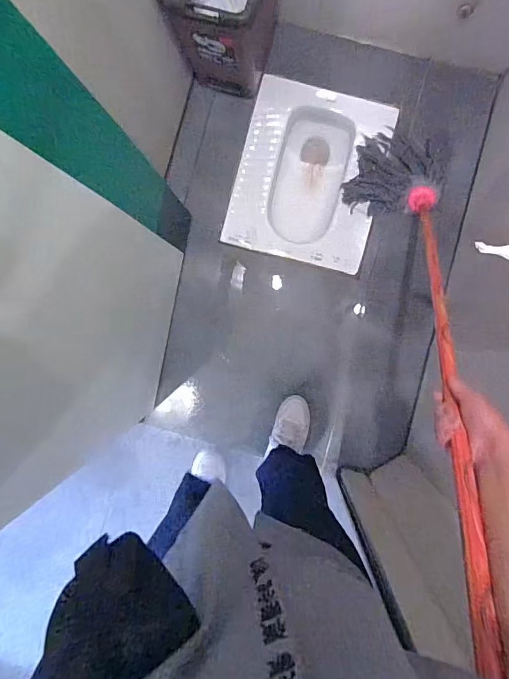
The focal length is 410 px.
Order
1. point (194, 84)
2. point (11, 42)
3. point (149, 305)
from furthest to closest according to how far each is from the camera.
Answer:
point (194, 84) > point (149, 305) > point (11, 42)

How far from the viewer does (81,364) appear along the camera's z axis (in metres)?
0.690

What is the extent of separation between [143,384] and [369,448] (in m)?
0.628

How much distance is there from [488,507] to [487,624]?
0.100 m

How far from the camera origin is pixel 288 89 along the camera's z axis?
1.100 meters

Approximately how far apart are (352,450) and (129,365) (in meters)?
0.645

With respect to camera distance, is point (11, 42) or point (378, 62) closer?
point (11, 42)

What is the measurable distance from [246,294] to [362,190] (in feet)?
1.471

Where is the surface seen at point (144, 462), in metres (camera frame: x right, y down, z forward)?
(-0.334, 0.365, 1.355)

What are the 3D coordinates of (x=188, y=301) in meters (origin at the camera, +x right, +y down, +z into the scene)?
(-0.189, -0.115, 1.197)

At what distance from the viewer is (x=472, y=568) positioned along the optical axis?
403 millimetres

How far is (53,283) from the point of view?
1.801 ft

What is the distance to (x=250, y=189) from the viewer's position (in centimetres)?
113.6

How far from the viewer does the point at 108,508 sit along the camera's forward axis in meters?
1.392

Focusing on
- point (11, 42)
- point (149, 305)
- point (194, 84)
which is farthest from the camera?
point (194, 84)

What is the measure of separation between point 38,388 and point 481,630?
55.0cm

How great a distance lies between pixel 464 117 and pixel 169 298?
36.48 inches

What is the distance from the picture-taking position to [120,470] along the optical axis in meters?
1.379

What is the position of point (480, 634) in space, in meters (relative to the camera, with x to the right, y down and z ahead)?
(0.189, 0.241, 0.371)

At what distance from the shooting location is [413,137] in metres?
1.064

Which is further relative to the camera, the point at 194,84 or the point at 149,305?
the point at 194,84

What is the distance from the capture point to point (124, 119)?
88.6cm
